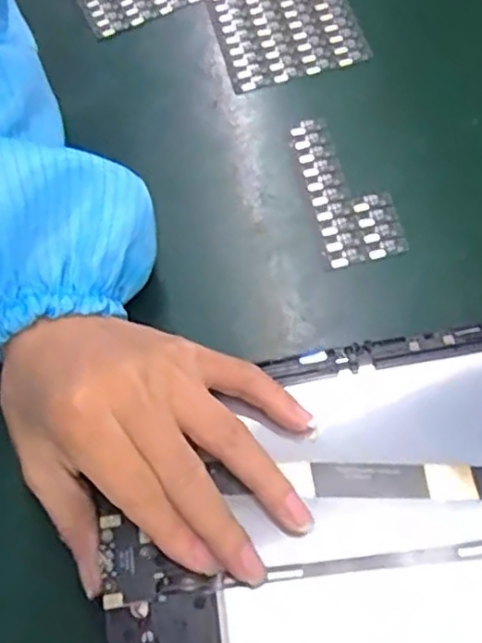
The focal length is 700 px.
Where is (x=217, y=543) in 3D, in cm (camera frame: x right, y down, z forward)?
(-0.9, 8.4, 26.0)

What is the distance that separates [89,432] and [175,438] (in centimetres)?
3.3

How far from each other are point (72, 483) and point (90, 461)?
34 mm

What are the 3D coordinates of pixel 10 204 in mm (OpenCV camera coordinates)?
(-100, -51, 313)

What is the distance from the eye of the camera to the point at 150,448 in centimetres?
26.5

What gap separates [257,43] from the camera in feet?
1.428

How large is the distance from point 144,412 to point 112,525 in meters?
0.053

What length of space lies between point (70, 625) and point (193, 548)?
0.093m

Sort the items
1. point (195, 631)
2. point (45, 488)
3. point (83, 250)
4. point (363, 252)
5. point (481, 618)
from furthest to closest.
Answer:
point (481, 618) → point (363, 252) → point (83, 250) → point (45, 488) → point (195, 631)

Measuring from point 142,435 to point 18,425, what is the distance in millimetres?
61

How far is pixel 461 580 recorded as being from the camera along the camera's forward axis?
17.37 inches

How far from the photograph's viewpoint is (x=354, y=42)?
1.384ft

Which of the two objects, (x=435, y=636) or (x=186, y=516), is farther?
(x=435, y=636)

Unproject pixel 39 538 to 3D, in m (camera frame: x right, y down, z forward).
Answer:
(-0.095, 0.102, 0.326)

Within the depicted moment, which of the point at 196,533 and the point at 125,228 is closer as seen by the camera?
the point at 196,533

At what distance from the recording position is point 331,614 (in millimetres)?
453

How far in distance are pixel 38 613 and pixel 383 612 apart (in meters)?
0.236

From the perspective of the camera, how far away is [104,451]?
0.260 m

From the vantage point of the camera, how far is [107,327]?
0.994ft

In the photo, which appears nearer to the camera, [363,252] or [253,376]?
[253,376]

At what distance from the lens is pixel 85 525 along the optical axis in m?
0.282

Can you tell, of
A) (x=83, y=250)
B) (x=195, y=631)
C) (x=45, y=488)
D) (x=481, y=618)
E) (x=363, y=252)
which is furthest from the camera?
(x=481, y=618)

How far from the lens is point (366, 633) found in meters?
0.444
